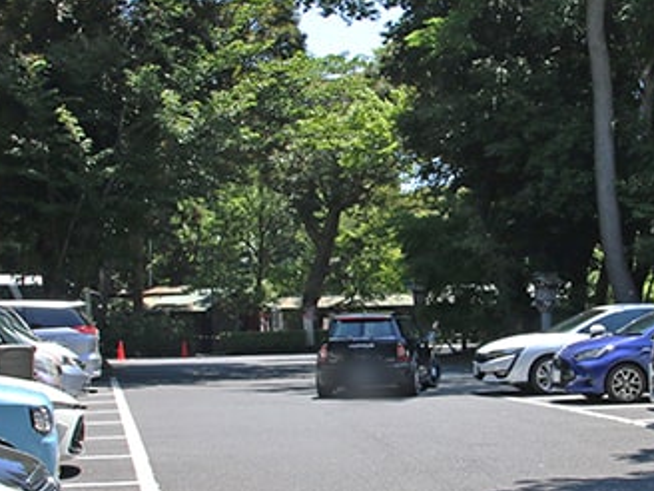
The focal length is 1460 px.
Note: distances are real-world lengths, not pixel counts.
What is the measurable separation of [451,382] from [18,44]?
51.5 feet

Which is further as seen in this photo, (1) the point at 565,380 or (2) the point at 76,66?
(2) the point at 76,66

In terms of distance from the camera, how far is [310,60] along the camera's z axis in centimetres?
4020

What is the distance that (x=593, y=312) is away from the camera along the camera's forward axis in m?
26.5

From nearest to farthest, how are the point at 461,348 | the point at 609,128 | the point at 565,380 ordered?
1. the point at 565,380
2. the point at 609,128
3. the point at 461,348

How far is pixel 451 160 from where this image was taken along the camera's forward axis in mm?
37077

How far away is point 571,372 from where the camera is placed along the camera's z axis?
2359 centimetres

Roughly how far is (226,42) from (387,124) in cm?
1074

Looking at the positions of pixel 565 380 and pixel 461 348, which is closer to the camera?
pixel 565 380

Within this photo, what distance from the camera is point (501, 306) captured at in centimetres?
3936

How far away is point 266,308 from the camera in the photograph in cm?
6887

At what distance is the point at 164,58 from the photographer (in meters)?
38.5

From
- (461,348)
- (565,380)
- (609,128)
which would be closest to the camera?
(565,380)

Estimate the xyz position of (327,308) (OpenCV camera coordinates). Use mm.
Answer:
(81, 2909, 67807)

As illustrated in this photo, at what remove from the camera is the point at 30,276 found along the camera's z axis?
45499mm

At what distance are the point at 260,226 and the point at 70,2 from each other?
27.4m

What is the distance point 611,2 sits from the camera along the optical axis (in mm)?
34530

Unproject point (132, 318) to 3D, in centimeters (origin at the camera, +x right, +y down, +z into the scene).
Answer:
(-689, 262, 5301)

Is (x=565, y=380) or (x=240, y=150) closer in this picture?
(x=565, y=380)

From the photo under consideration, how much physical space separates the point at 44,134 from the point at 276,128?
579cm

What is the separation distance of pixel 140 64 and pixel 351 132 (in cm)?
1116

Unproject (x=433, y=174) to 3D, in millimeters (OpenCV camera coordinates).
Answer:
(2950, -1944, 40290)

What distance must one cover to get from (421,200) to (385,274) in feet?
68.3
